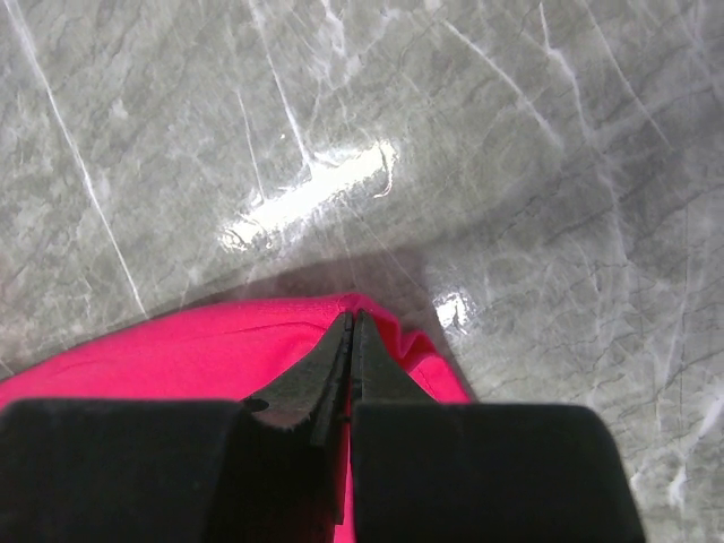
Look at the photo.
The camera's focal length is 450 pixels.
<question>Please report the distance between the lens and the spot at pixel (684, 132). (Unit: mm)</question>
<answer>approximately 136 mm</answer>
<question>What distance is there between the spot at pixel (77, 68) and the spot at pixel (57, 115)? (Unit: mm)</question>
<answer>approximately 27 mm</answer>
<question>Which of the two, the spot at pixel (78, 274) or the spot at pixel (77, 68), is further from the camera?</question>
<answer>the spot at pixel (78, 274)</answer>
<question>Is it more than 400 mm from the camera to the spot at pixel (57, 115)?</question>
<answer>no</answer>
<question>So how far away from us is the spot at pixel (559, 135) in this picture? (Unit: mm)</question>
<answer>approximately 147 mm</answer>
